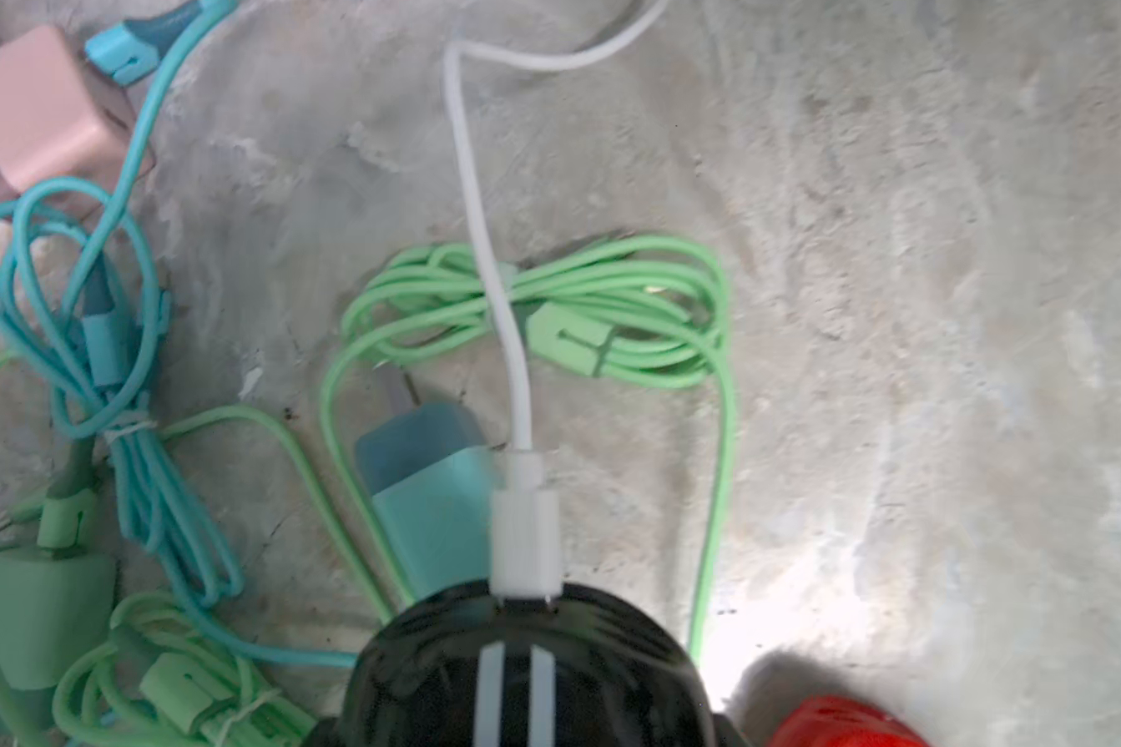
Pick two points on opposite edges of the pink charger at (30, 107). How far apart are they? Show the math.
Real size ≈ 4.0 cm
Edge pixels: (17, 38), (44, 177)
Size in the image = sqrt((44 - 17)^2 + (177 - 38)^2) = 142 px
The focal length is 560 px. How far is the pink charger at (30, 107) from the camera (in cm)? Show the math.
Depth = focal length * real size / size in the image = 560 * 4.0 / 142 = 15.8 cm
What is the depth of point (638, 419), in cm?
16.9
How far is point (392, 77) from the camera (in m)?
0.18
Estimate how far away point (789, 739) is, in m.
0.15
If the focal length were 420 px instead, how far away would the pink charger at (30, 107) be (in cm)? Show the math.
Depth = focal length * real size / size in the image = 420 * 4.0 / 142 = 11.8 cm
